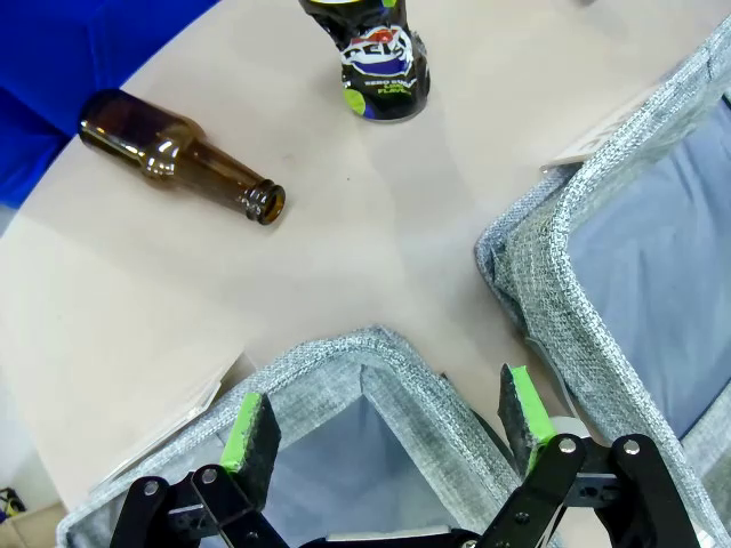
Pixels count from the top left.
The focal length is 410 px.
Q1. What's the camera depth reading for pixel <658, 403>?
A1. About 20.8 cm

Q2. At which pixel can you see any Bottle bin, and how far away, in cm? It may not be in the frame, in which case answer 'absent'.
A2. <344, 355>, 18.4 cm

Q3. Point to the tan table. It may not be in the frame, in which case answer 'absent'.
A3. <377, 228>

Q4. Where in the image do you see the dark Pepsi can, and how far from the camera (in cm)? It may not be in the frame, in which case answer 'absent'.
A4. <383, 58>, 19.9 cm

